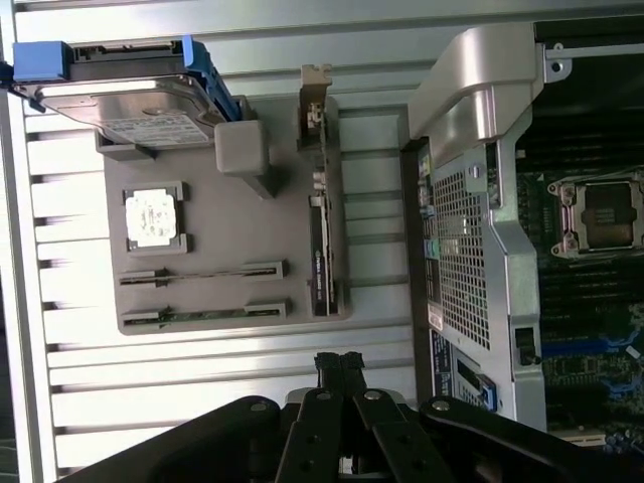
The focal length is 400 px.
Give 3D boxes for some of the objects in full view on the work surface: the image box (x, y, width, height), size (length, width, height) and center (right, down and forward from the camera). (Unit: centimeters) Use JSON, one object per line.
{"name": "silver computer case", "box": [408, 23, 138, 407], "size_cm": [20.8, 4.5, 17.0], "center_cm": [10.3, -0.8, 28.9]}

